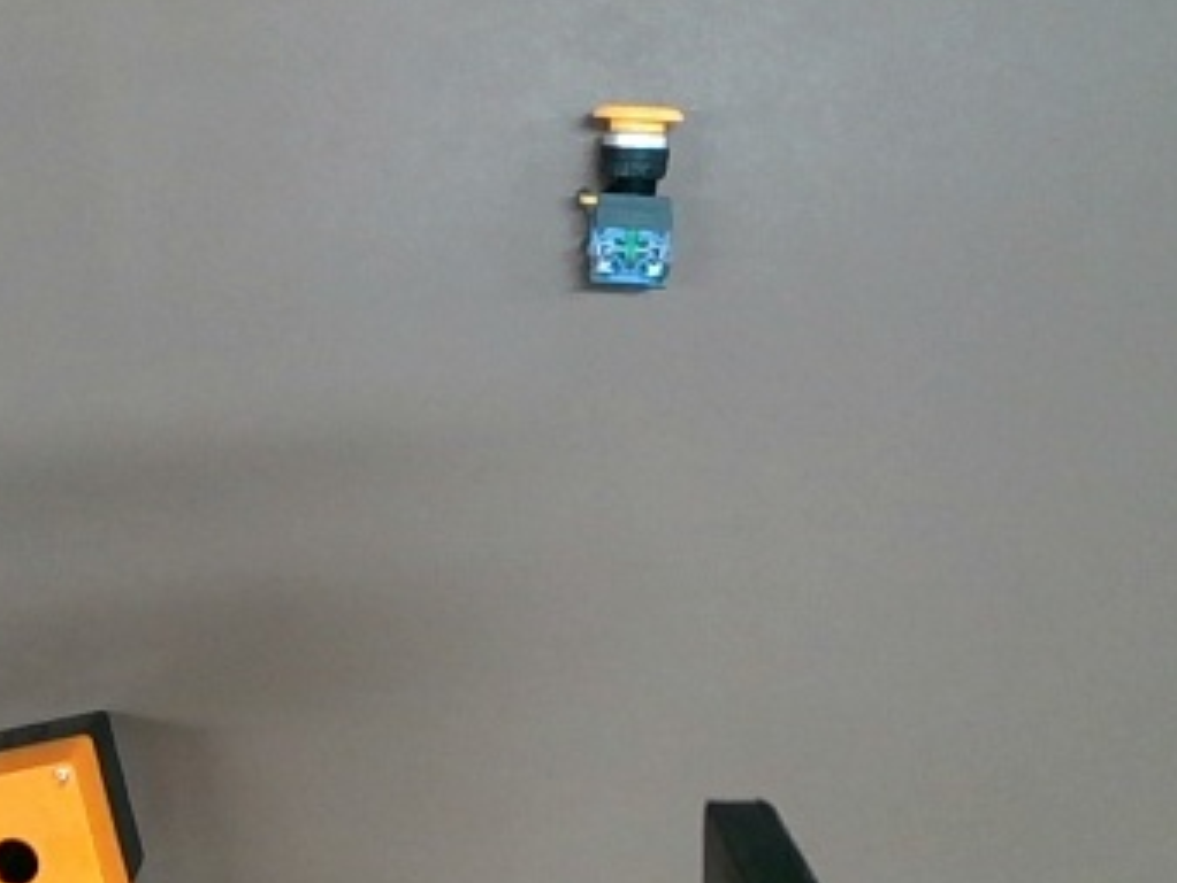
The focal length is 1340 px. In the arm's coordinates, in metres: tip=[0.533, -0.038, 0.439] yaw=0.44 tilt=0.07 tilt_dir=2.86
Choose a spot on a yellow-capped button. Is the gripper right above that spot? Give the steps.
Yellow-capped button: pixel (636, 194)
Going straight down, the gripper lands at: (417, 407)
Error right in the image ≈ 0.095 m
Error up in the image ≈ 0.094 m
Image right, in the arm's axes = (cos(yaw), sin(yaw)) = (cos(0.44), sin(0.44)) = (0.905, 0.426)
Image up, in the arm's axes = (-sin(yaw), cos(yaw)) = (-0.426, 0.905)
Move = error right × image right + error up × image up = 0.095 × (0.905, 0.426) + 0.094 × (-0.426, 0.905) = (0.046, 0.126) m
Goal = tip + move = (0.533, -0.038) + (0.046, 0.126) = (0.579, 0.088) m
Length of the move = √(0.046² + 0.126²) = 0.134 m
Lined up (within 0.02 m)? 0.134 ≥ 0.02, so no
